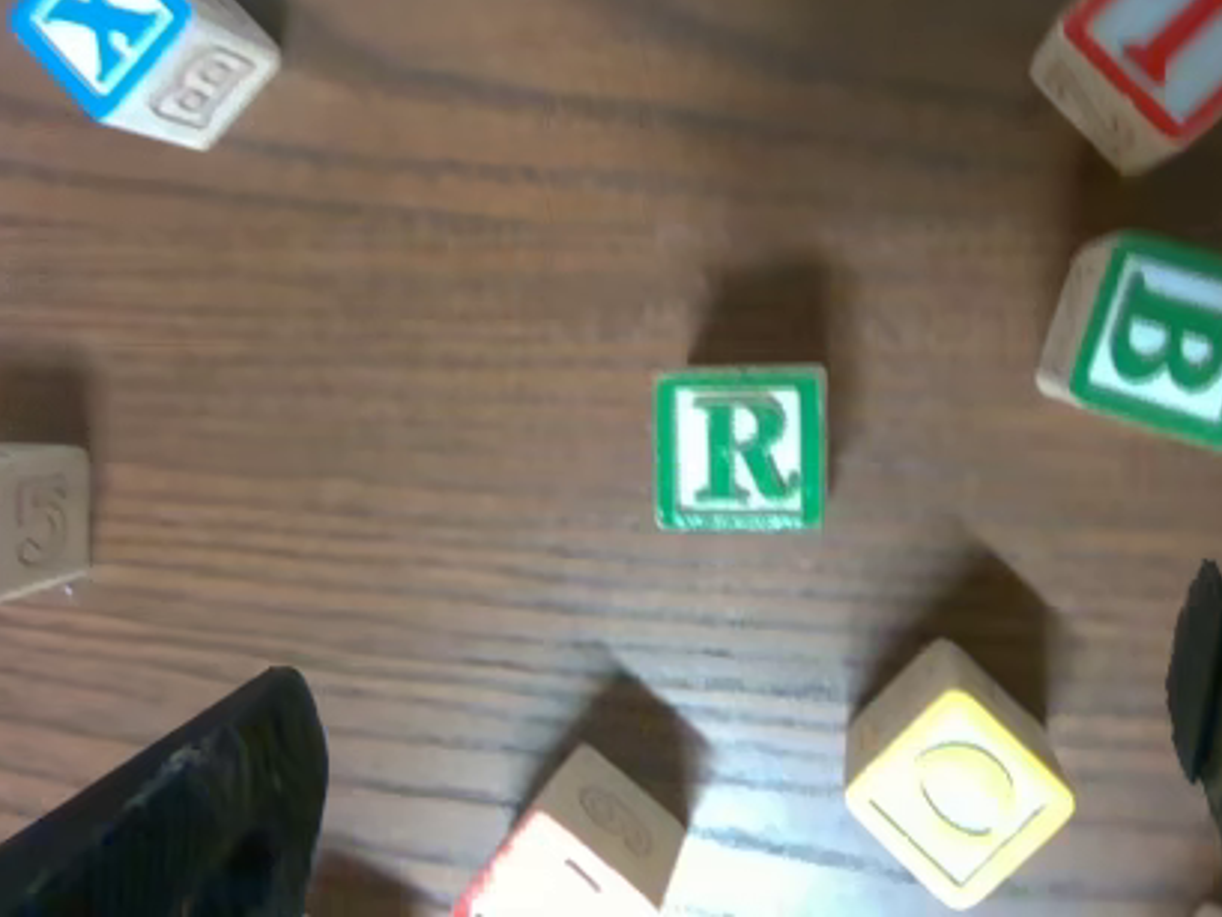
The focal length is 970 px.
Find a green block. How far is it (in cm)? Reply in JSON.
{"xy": [739, 413], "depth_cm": 17.3}
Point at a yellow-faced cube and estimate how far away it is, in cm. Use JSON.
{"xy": [957, 787], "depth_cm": 17.0}
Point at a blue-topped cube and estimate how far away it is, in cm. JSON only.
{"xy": [159, 55], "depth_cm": 18.8}
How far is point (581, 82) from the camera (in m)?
0.207
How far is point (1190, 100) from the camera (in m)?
0.161
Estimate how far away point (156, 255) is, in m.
0.221
